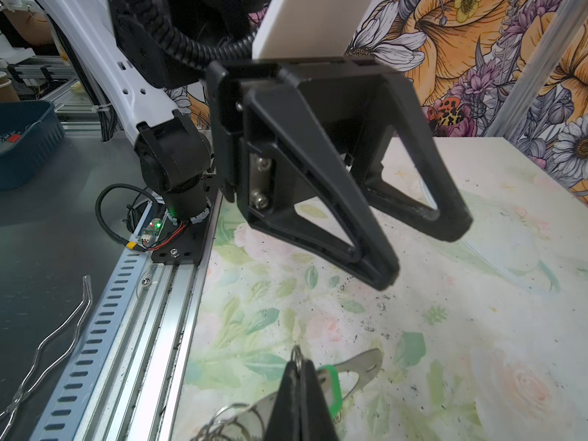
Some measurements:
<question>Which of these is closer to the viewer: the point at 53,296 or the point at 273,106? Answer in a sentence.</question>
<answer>The point at 273,106 is nearer.</answer>
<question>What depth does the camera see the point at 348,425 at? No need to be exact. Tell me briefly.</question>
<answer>0.24 metres or so.</answer>
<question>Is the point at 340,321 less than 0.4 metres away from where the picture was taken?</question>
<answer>Yep</answer>
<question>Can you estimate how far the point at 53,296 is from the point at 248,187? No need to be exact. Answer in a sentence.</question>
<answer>I get 0.38 metres.</answer>
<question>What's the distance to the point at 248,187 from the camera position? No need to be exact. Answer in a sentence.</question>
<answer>It's 0.12 metres away.</answer>
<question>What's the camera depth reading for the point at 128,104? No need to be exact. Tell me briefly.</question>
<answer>Close to 0.30 metres.</answer>
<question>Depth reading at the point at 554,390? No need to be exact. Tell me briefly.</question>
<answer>Maybe 0.26 metres.</answer>
